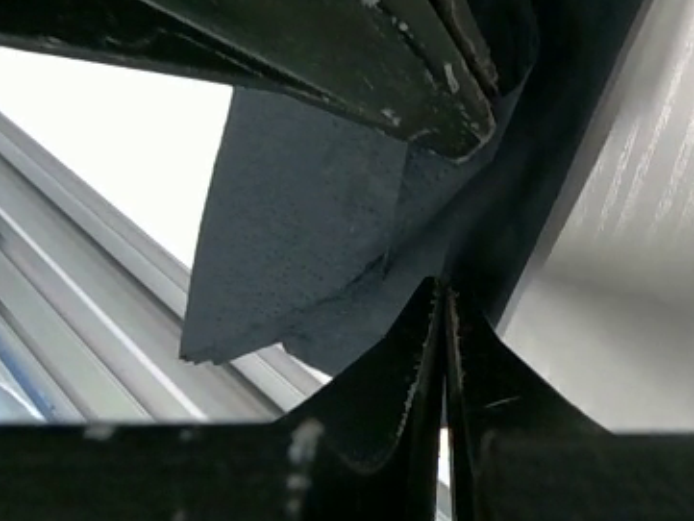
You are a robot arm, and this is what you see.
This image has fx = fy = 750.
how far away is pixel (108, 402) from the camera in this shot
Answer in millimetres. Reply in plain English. Around 305 mm.
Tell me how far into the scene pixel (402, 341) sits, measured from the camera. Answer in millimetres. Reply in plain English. 110 mm or so.
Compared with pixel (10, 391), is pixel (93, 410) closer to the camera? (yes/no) yes
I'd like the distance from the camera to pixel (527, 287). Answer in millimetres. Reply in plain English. Looks like 164 mm.
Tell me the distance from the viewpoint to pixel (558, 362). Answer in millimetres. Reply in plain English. I'd estimate 161 mm.
